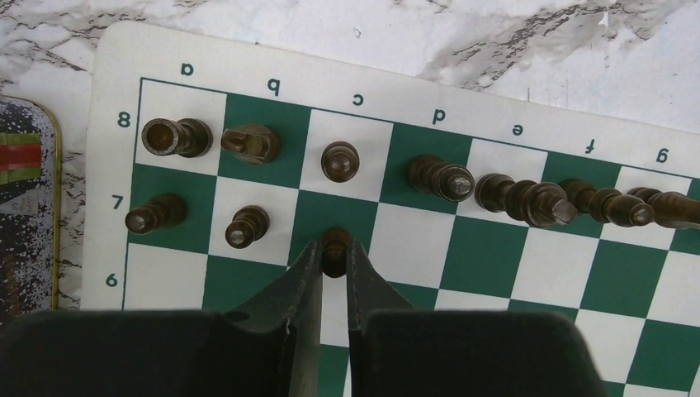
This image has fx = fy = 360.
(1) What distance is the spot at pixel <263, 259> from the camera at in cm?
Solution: approximately 16.8 centimetres
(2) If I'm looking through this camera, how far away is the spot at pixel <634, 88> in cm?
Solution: approximately 16.5 centimetres
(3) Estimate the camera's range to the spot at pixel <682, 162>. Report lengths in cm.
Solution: approximately 17.0 centimetres
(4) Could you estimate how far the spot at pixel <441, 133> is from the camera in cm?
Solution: approximately 16.2 centimetres
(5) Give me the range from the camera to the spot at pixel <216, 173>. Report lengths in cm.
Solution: approximately 16.0 centimetres
